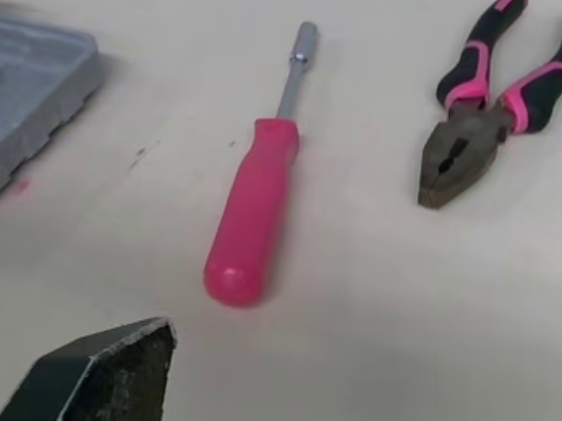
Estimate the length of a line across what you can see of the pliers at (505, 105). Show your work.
Actual size ≈ 4.7 cm
Endpoints: (450, 71), (543, 128)
Size in pixels = √((543 − 450)² + (128 − 71)²) = 109 px
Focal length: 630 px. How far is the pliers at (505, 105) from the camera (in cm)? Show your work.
Depth = focal length × actual size ÷ size in pixels = 630 × 4.7 ÷ 109 = 27.2 cm
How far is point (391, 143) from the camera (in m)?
0.264
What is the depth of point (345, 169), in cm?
25.6
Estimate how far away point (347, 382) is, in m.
0.202
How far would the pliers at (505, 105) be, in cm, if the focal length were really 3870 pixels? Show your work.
Depth = focal length × actual size ÷ size in pixels = 3870 × 4.7 ÷ 109 = 166.9 cm
